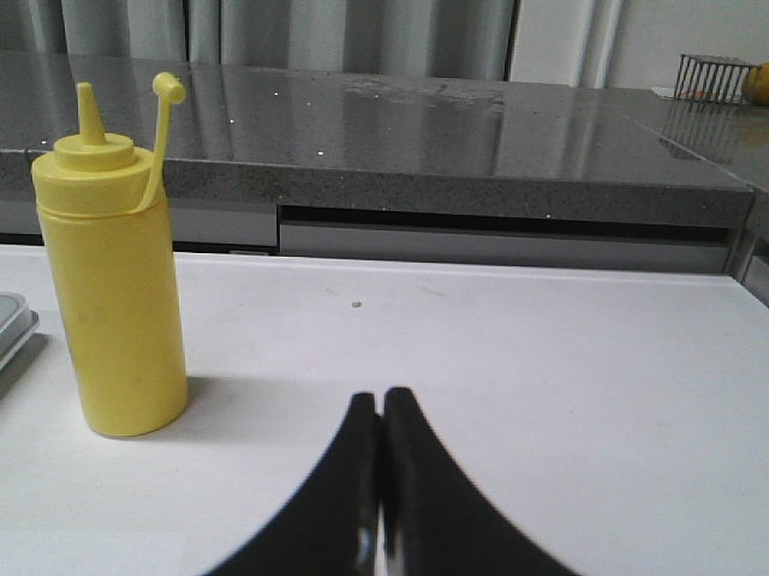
### Is the gripper going to be short of the bottle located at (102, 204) even after moving 8 centimetres in the direction it points?
Options: Yes | No
Yes

### How much left-right adjustment before the fingers are lined up with the bottle?
Options: 14.3 centimetres to the right | 14.3 centimetres to the left
14.3 centimetres to the left

